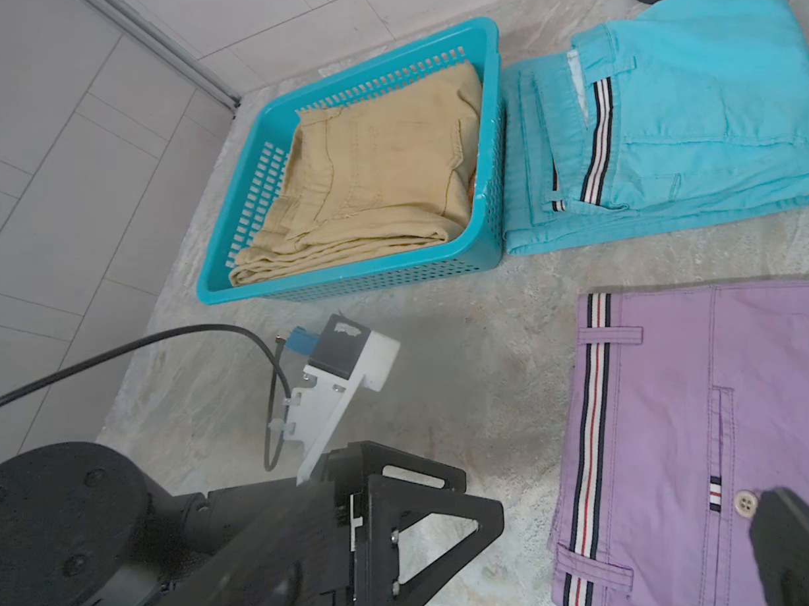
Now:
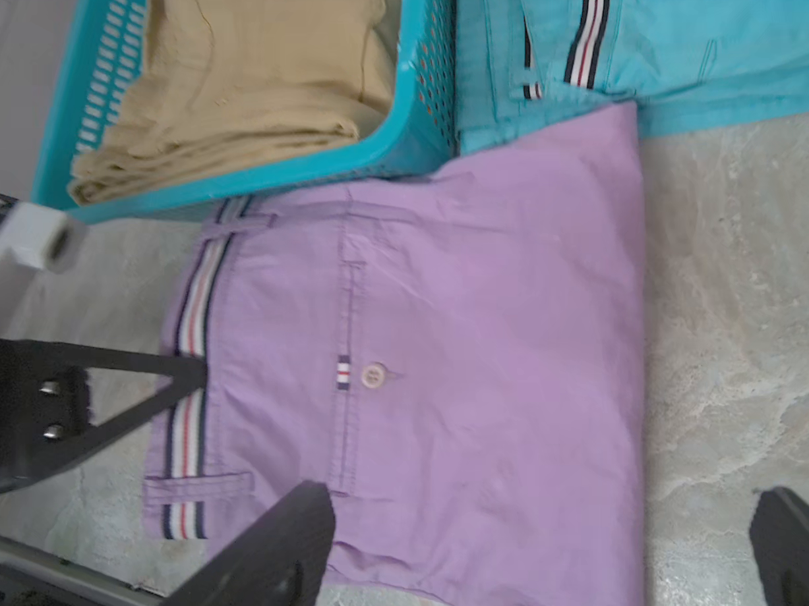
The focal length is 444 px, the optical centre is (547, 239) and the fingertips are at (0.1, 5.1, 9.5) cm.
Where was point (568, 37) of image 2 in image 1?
[582, 171]
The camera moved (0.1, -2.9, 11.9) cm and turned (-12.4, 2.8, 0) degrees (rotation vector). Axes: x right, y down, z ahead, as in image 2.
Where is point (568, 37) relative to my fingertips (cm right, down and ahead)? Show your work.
Same point in image 1: (582, 171)
Lens distortion: small, but non-square pixels can throw off triangulation
Estimated depth ≈ 28.2 cm
Right of the camera ≈ 1.3 cm
Down from the camera ≈ -12.0 cm
Offset = (right, down, depth) − fingertips = (1.3, -12.0, 28.2) − (0.1, 5.1, 9.5) = (1.2, -17.1, 18.7) cm
Is that point where the fingertips would close? no
